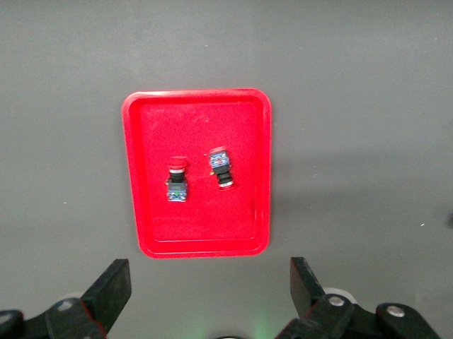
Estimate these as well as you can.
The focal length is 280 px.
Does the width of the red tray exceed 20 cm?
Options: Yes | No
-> Yes
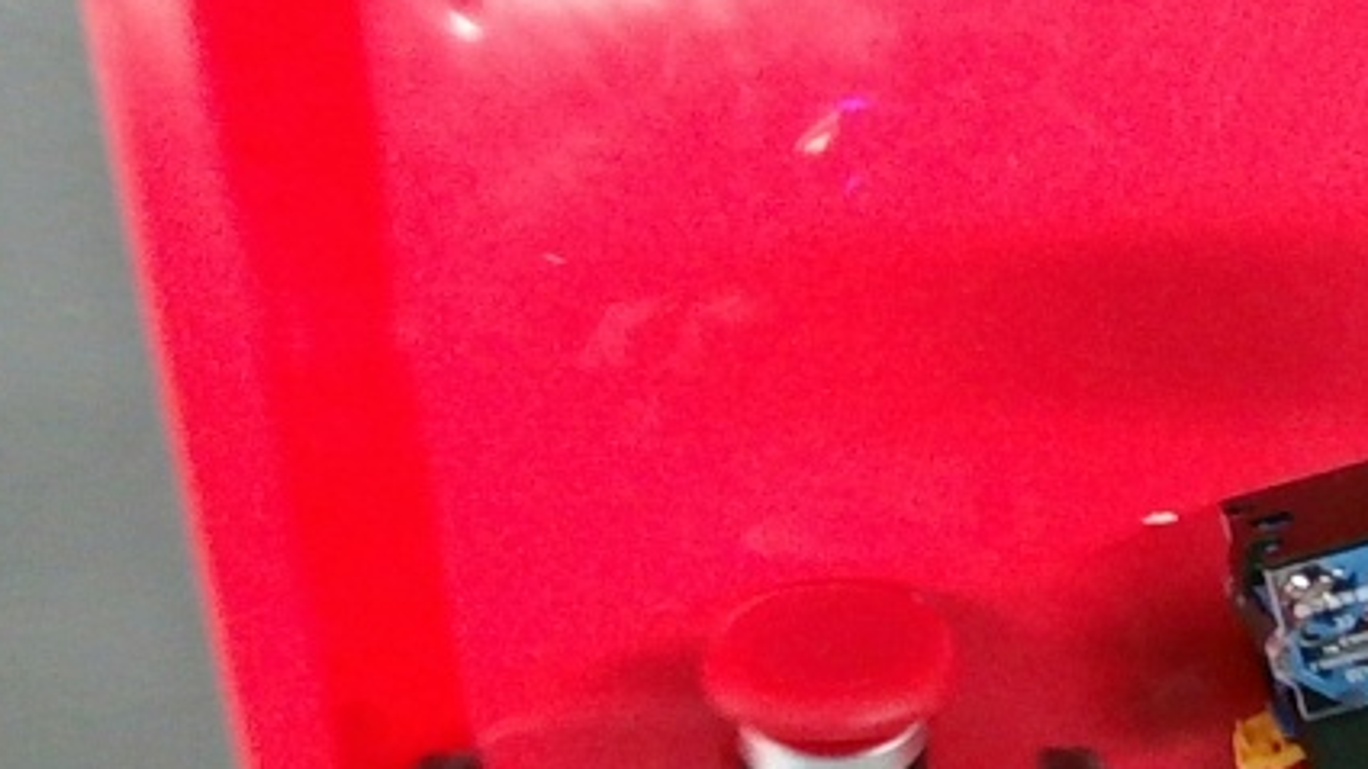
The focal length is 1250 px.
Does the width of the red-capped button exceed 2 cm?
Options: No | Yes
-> Yes
